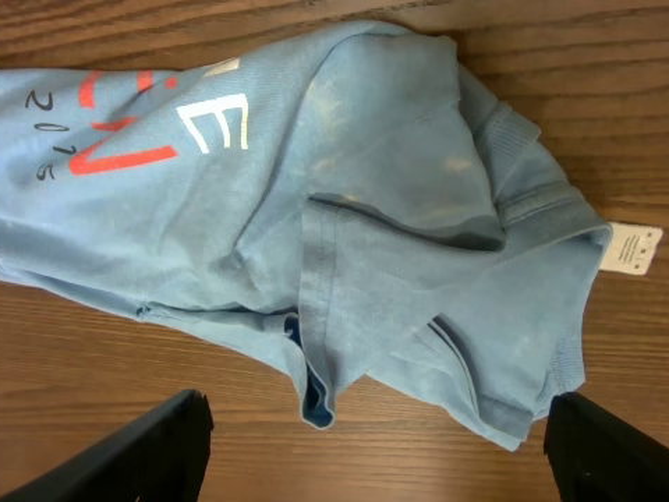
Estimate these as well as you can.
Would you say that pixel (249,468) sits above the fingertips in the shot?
No.

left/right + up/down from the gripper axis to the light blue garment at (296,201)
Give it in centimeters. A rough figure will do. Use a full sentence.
Pointing the fingers straight at the light blue garment calls for a shift of 4 cm left and 1 cm up.

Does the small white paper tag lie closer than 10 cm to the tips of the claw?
No

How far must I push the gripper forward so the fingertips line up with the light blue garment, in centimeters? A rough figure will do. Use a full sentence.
In the pointing direction, the distance still to close between the jaws and the light blue garment is 12 cm.

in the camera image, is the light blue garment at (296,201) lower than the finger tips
No.

